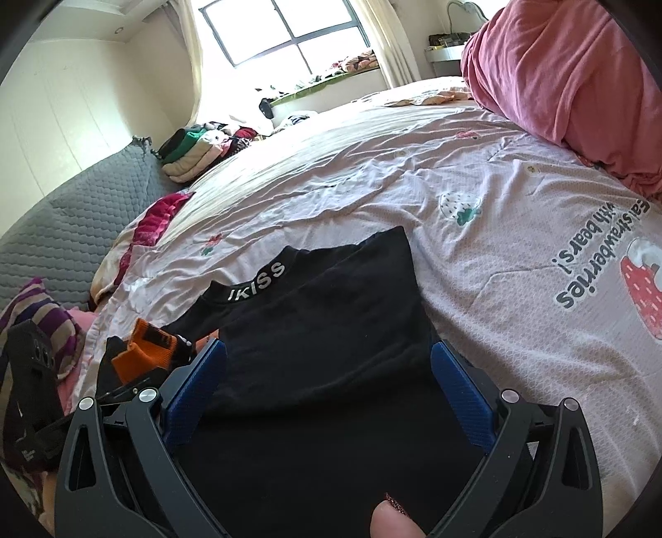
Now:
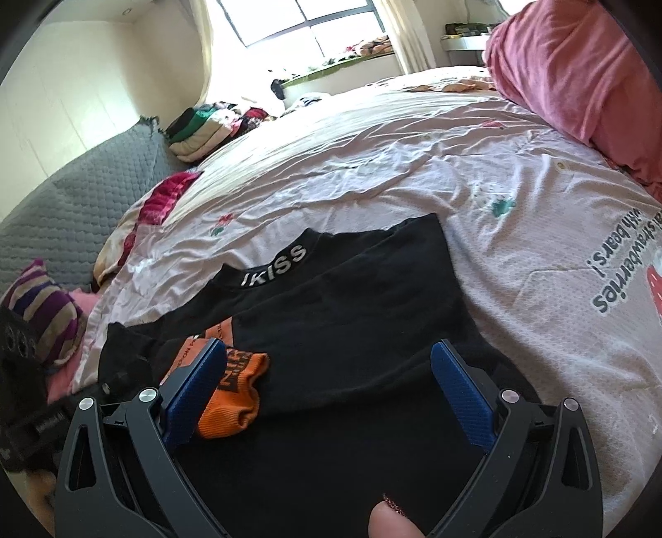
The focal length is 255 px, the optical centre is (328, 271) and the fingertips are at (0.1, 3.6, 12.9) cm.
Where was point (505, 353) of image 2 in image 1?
[462, 352]
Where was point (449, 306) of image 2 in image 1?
[408, 311]
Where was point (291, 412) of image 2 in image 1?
[275, 410]
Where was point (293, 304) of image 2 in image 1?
[275, 315]
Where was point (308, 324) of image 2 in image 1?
[287, 332]
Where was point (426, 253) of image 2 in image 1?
[391, 264]
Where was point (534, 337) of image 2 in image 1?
[490, 335]
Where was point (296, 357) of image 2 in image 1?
[277, 361]
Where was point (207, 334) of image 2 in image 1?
[197, 345]
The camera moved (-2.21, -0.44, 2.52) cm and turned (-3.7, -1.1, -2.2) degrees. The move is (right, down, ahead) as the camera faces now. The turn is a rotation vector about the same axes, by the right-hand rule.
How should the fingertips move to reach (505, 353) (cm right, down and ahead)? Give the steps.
In image 1: (462, 352)
Lens distortion: too large to triangulate
Depth by eye ~ 13.0 cm
Right of the camera ~ 11.6 cm
Down from the camera ~ 5.3 cm
Offset = (right, down, depth) - fingertips = (11.6, 5.3, 13.0) - (0.1, 3.6, 12.9) = (11.5, 1.7, 0.1) cm
If I closed now, would that point be between the fingertips? no
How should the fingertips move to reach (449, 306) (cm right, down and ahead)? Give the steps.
In image 1: (408, 311)
Lens distortion: too large to triangulate
Depth by eye ~ 17.6 cm
Right of the camera ~ 9.2 cm
Down from the camera ~ 2.6 cm
Offset = (right, down, depth) - fingertips = (9.2, 2.6, 17.6) - (0.1, 3.6, 12.9) = (9.1, -1.0, 4.7) cm
If I closed now, would that point be between the fingertips? no
